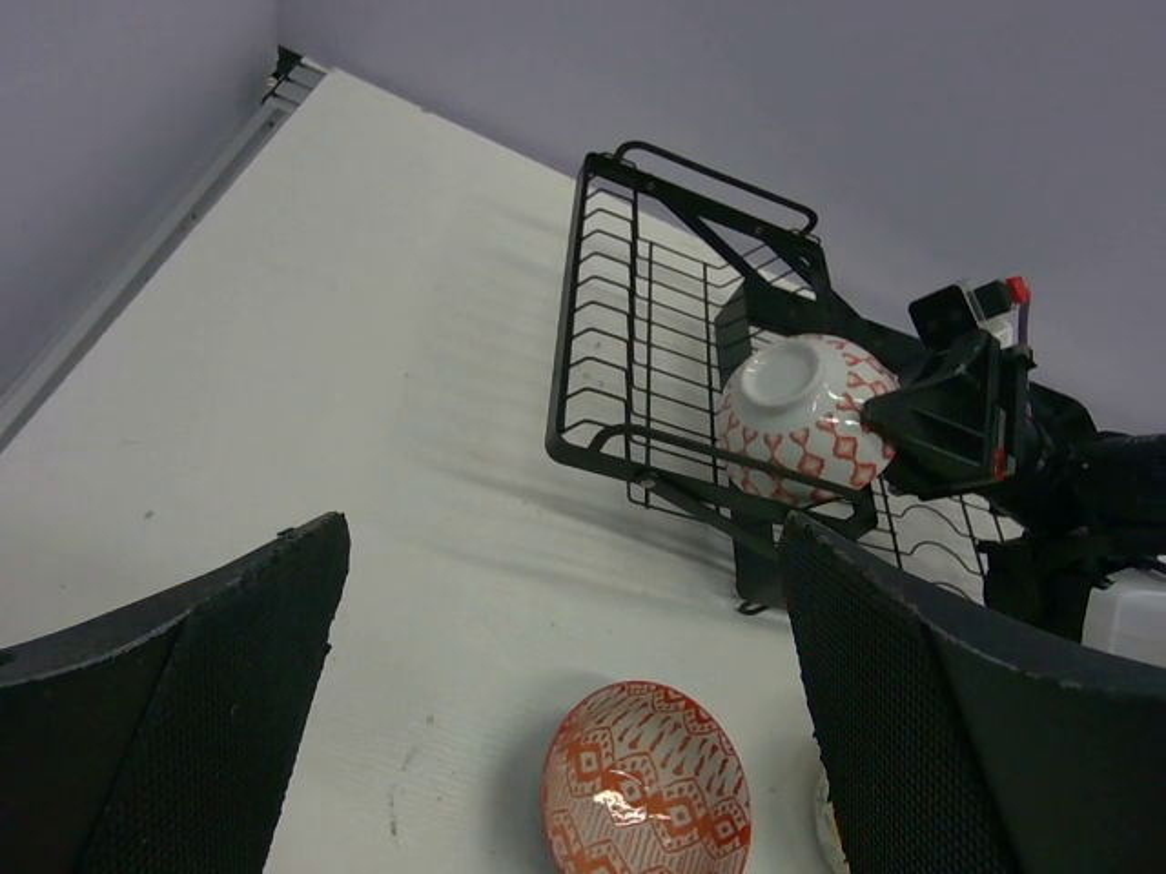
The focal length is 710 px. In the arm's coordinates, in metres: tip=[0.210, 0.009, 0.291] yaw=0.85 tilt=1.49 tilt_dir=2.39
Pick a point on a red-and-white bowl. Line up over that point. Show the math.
Red-and-white bowl: at (645, 791)
Spot straight below the gripper: (368, 801)
Offset right in the image ≈ 0.137 m
Offset up in the image ≈ 0.007 m
Image right, in the arm's axes = (cos(yaw), sin(yaw)) = (cos(0.85), sin(0.85)) = (0.660, 0.751)
Image up, in the arm's axes = (-sin(yaw), cos(yaw)) = (-0.751, 0.660)
Move = offset right · image right + offset up · image up = 0.137 · (0.660, 0.751) + 0.007 · (-0.751, 0.660) = (0.085, 0.108) m
New position = tip + move = (0.210, 0.009) + (0.085, 0.108) = (0.295, 0.117) m
Length of the move = √(0.085² + 0.108²) = 0.137 m
Lined up to begin with (within 0.02 m)? 0.137 ≥ 0.02, so no
